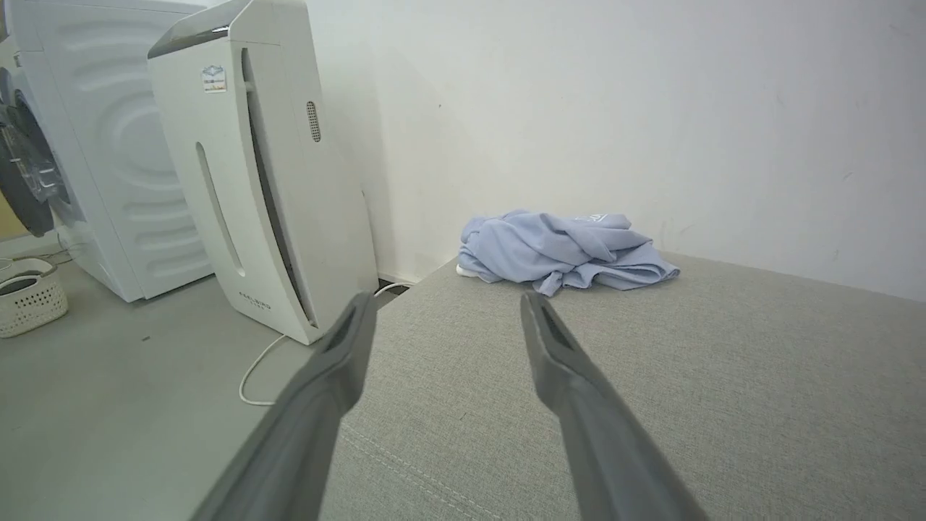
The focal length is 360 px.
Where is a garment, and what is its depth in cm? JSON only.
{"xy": [522, 247], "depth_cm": 42.4}
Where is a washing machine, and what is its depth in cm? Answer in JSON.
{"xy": [88, 183], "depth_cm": 97.5}
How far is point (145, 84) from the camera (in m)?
1.024
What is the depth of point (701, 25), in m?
0.549
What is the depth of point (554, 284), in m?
0.416
